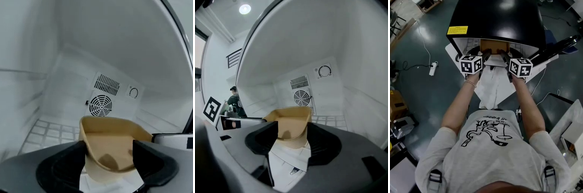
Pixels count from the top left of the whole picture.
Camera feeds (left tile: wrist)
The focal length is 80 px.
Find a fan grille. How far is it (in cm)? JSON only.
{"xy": [101, 105], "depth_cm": 25.9}
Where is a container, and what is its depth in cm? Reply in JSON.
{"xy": [111, 144], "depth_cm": 13.3}
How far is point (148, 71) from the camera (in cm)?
18.4
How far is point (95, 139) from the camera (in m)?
0.13
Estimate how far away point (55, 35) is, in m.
0.10
